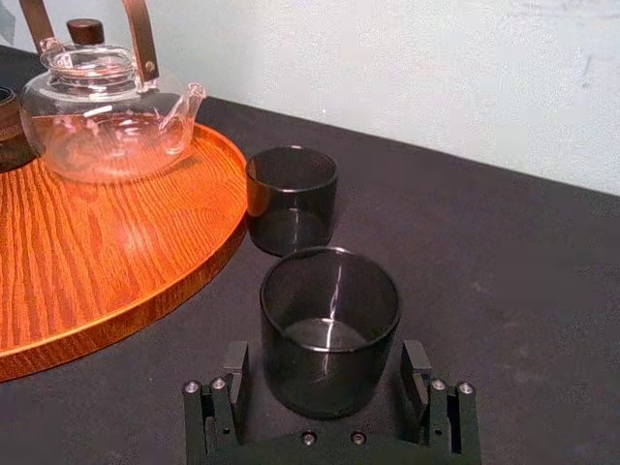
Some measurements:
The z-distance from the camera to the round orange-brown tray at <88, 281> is 24.6 centimeters.
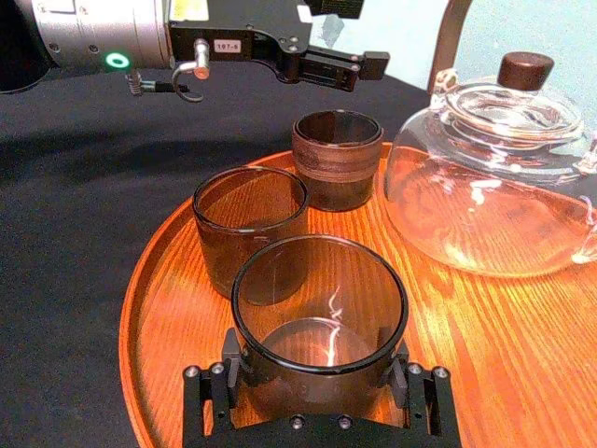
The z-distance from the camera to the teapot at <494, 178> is 20.5 centimeters.
